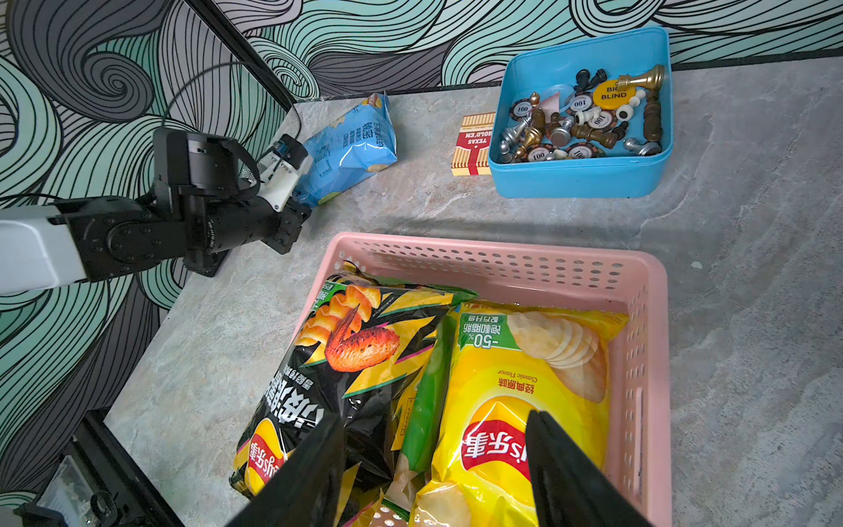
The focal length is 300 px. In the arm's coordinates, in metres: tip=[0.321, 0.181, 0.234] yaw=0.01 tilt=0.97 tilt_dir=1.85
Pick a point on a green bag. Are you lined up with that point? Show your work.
Green bag: at (425, 401)
Going straight down, the gripper lands at: (504, 422)
Offset right in the picture ~ -0.071 m
Offset up in the picture ~ 0.015 m
Picture right, in the arm's axes = (cos(yaw), sin(yaw)) = (cos(0.01), sin(0.01)) = (1.000, 0.010)
Picture up, in the arm's axes = (-sin(yaw), cos(yaw)) = (-0.010, 1.000)
Move = offset right * picture right + offset up * picture up = -0.071 * (1.000, 0.010) + 0.015 * (-0.010, 1.000) = (-0.071, 0.014) m
Target = tip + move = (0.321, 0.181) + (-0.071, 0.014) = (0.250, 0.195) m
Length of the move = sqrt((-0.071)**2 + 0.014**2) = 0.072 m
Lined up (within 0.02 m)? 0.072 >= 0.02, so no
